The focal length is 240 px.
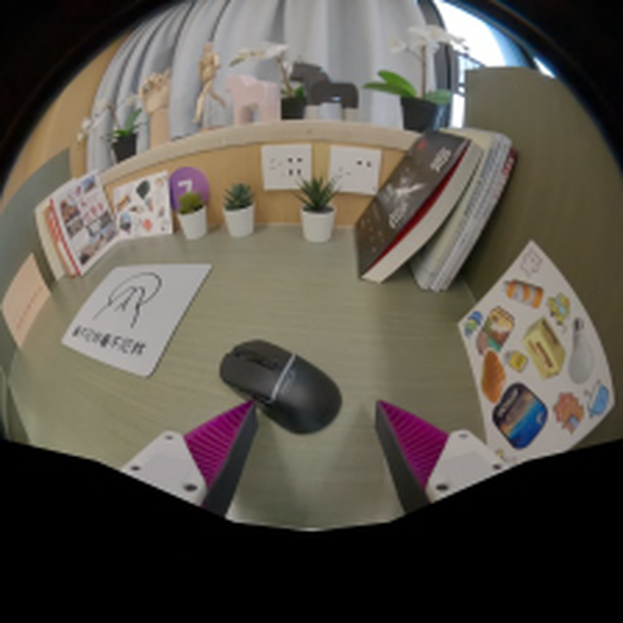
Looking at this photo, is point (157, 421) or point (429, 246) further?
point (429, 246)

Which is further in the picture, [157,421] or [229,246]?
[229,246]

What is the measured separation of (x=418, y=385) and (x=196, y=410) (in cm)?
21.0

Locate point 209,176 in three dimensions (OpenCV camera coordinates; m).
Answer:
(-0.197, -0.259, 0.389)

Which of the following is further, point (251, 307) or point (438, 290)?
point (438, 290)

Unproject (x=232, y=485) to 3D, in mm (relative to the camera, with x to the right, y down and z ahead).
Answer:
(-37, 81, 87)

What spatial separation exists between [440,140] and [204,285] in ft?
1.264

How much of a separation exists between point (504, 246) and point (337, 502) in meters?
0.325

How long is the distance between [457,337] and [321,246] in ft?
0.828

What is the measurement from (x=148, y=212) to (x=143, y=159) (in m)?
0.133

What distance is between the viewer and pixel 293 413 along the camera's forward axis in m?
0.171

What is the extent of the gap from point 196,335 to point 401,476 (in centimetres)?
24.7

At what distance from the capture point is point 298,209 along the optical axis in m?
0.429

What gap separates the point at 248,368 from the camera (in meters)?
0.192

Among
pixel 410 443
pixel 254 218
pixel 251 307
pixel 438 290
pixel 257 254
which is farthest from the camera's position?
pixel 254 218

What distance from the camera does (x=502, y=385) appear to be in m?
0.170

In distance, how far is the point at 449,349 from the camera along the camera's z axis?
240 millimetres

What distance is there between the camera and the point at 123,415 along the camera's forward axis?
17.2 cm

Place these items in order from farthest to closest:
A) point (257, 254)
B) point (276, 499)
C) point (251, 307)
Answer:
point (257, 254), point (251, 307), point (276, 499)

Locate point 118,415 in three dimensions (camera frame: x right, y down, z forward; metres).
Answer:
(-0.202, 0.110, 0.171)

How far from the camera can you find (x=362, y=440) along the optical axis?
17.6 cm

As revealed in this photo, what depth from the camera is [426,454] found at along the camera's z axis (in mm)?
84

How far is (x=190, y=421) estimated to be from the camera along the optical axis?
182 mm
